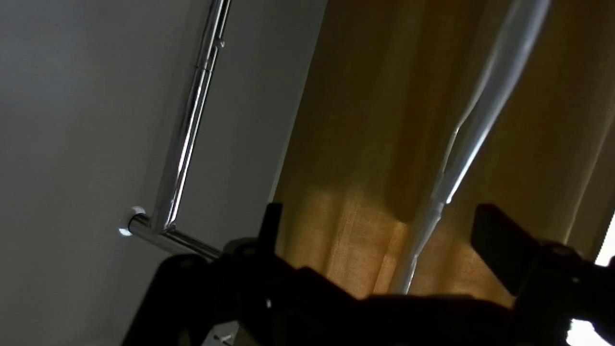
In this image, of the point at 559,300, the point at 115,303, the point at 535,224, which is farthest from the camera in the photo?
the point at 115,303

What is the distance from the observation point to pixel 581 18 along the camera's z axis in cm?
89.9

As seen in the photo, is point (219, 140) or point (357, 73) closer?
point (357, 73)

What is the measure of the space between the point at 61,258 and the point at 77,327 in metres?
0.393

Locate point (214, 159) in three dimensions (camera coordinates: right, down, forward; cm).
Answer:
(-41.8, -6.7, 153.3)

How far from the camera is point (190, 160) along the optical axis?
375mm

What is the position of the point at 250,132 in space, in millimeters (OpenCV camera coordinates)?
(-246, -175, 1450)

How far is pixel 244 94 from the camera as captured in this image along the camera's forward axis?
4.819 feet

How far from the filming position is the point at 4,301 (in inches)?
51.91

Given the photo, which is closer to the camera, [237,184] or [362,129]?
[362,129]

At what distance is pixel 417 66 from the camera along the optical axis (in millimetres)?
1048

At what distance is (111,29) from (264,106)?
646 millimetres

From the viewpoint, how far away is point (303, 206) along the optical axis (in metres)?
1.191

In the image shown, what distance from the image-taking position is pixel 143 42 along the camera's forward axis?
1.496 meters

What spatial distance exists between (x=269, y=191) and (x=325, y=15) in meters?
0.641

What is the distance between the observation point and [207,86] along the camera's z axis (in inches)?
14.24

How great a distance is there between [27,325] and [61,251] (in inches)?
12.27
